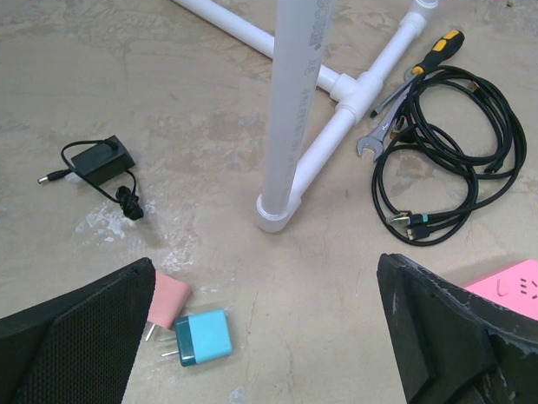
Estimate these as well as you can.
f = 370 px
**Looking at the picture, what's the actual width of the teal plug at pixel (200, 336) (metres)?**
I'd estimate 0.044 m.

**How far is the pink plug at pixel (171, 300) from where the picture was taken (metres)?**
0.332 m.

**Please tell me the depth of the black adapter as seen from the camera. In metres, please.**
Around 0.365 m.

**Judging from the image, how far is the pink plug at pixel (171, 300) from the black adapter at pixel (96, 161) (metres)?**
Close to 0.157 m.

